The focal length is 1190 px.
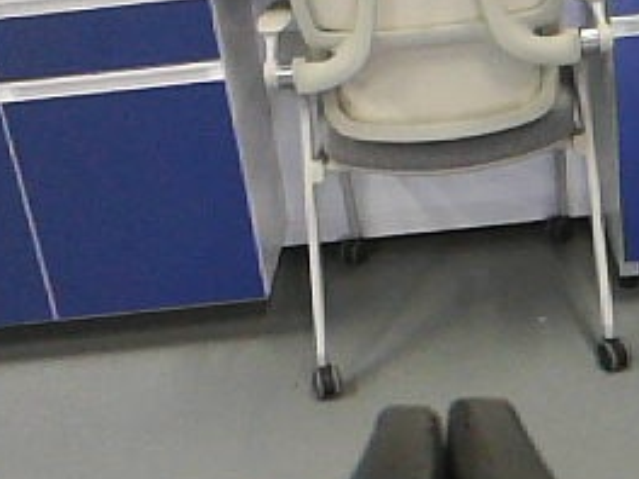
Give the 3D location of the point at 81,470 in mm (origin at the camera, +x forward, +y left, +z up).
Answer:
(1932, 368, -359)

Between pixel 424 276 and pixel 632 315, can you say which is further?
pixel 424 276

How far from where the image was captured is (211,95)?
80.08 inches

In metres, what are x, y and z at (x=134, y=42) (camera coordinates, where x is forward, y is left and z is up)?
(2.006, 0.305, 0.328)

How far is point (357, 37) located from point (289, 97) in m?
0.518

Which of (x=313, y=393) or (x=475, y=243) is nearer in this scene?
(x=313, y=393)

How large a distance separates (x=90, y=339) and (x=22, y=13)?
653 millimetres

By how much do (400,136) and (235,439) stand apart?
55.0 cm

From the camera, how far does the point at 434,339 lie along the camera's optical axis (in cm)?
212.2

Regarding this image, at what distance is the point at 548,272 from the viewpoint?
7.485ft

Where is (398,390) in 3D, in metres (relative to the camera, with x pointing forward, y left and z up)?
(1.988, -0.131, -0.251)

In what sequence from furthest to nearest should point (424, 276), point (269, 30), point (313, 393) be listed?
point (424, 276)
point (313, 393)
point (269, 30)

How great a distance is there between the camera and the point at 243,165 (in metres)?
2.091

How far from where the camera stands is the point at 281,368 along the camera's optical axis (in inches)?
83.32

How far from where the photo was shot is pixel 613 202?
6.929ft

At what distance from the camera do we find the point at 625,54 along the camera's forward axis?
1939 mm

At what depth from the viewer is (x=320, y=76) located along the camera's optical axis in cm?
180.1

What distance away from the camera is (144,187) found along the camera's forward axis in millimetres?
2119

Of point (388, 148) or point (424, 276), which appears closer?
point (388, 148)

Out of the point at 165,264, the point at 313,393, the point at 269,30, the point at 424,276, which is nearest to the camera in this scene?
the point at 269,30

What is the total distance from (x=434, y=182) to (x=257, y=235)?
461mm

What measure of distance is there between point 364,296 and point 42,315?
23.25 inches

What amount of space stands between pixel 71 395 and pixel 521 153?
0.898m
